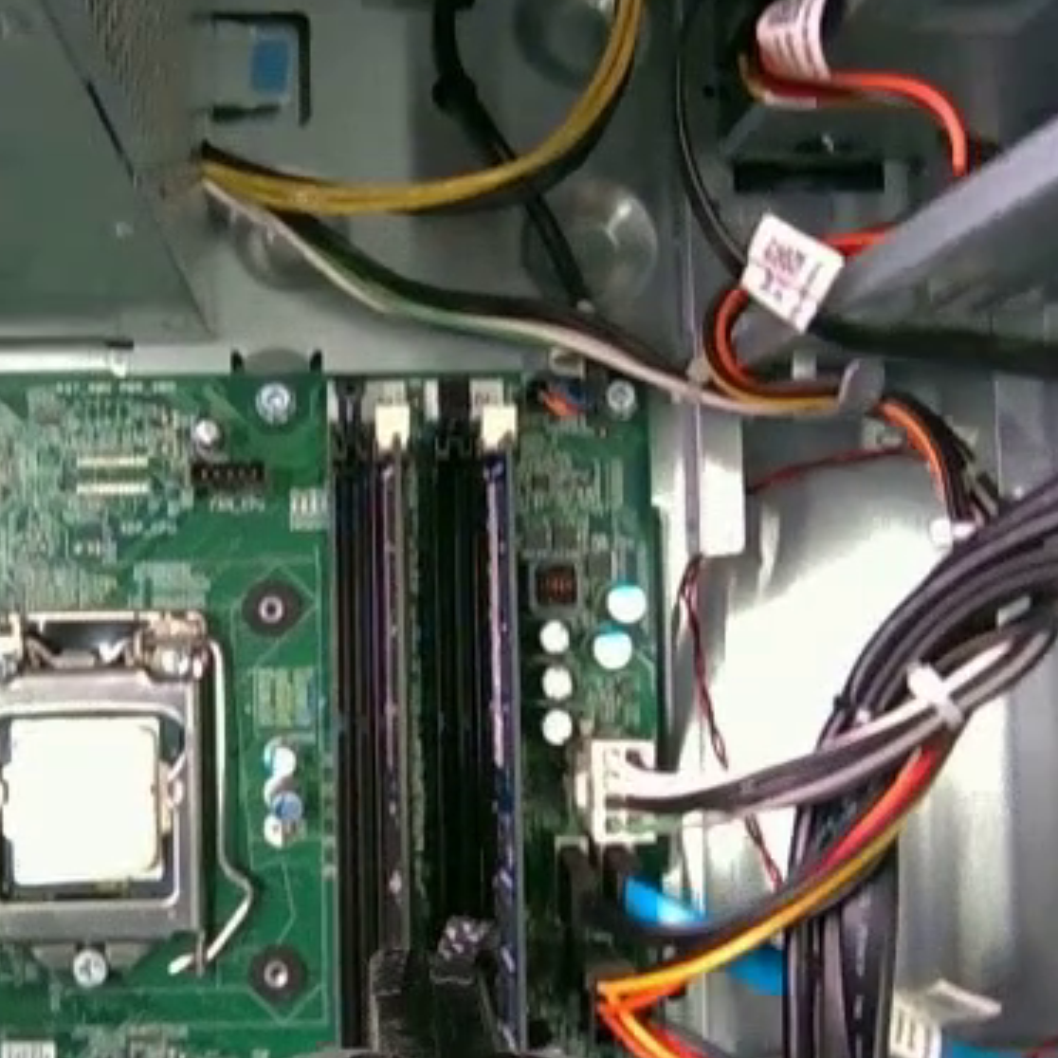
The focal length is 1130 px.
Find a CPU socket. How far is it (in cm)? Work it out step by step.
Position in the image: (98, 703)
Edges: (95, 615), (103, 948)
Apparent size = √((103 − 95)² + (948 − 615)²) = 333 px
True size ≈ 6.7 cm
Distance from the camera = focal length × true size ÷ apparent size = 1130 × 6.7 ÷ 333 = 22.7 cm
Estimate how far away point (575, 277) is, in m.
0.245
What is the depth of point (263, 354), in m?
0.246
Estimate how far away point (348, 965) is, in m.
0.227
